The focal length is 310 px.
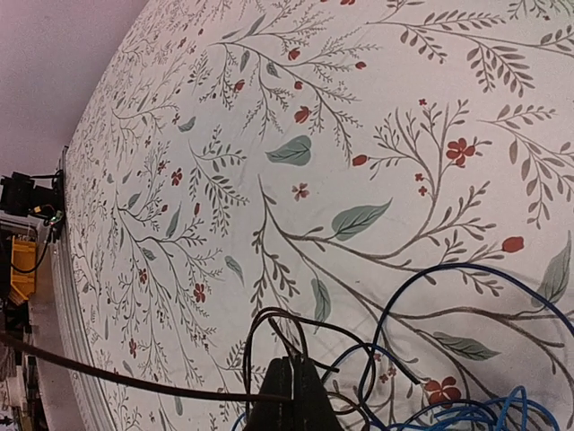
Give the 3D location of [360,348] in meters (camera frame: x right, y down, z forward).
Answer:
(0.033, 0.063, 0.131)

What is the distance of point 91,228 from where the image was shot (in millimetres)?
375

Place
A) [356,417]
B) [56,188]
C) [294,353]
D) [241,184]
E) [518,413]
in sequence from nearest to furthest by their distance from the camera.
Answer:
[518,413] → [356,417] → [294,353] → [241,184] → [56,188]

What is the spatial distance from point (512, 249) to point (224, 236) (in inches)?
6.52

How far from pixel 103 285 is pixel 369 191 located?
1.060 ft

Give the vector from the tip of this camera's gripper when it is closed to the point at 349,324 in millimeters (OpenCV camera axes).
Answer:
(28, 0, 44)

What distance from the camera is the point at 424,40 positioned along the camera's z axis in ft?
0.46

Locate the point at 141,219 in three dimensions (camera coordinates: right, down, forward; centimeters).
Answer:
(-14.4, 0.6, 27.7)

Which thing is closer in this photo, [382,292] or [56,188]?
[382,292]

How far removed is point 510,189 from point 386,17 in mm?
128

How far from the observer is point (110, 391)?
270 mm

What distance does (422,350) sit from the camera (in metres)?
0.11

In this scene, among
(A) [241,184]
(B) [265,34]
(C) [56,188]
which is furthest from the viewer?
(C) [56,188]

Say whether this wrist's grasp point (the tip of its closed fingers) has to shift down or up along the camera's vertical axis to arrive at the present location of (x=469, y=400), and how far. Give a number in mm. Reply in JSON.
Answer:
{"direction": "down", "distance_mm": 26}

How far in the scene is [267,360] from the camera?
15.9 cm

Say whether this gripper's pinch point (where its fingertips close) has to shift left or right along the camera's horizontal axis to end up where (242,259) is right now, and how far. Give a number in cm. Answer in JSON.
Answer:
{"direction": "left", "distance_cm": 2.9}

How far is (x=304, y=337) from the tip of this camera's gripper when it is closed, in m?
0.06

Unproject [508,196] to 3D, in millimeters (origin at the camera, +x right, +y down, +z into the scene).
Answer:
(93, -7, 105)

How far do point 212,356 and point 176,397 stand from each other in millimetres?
64

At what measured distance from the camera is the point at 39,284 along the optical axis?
1.970 feet

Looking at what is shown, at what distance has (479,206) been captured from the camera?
113mm

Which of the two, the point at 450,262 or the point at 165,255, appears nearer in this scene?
the point at 450,262

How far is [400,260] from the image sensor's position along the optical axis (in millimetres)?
129

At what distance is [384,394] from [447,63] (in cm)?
16.5

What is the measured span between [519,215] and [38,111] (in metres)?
0.92

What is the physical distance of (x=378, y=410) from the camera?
11.7 cm
